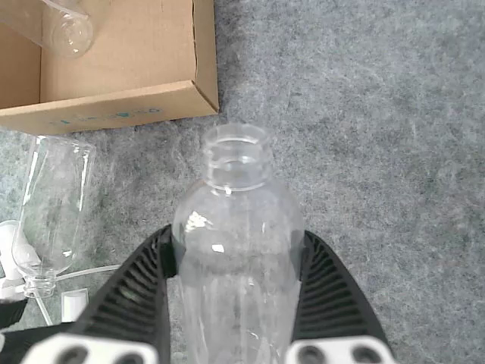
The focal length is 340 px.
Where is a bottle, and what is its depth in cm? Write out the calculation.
Pixel: (61, 161)
Opposite edges: (35, 296), (66, 138)
Apparent size = √((66 − 35)² + (296 − 138)²) = 161 px
Real size ≈ 12.7 cm
Depth = focal length × real size / apparent size = 340 × 12.7 / 161 = 26.8 cm
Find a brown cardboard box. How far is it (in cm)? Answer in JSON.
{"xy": [147, 70], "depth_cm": 27.8}
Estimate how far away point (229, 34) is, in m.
0.271
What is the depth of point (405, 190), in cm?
22.7
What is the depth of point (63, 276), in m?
0.262
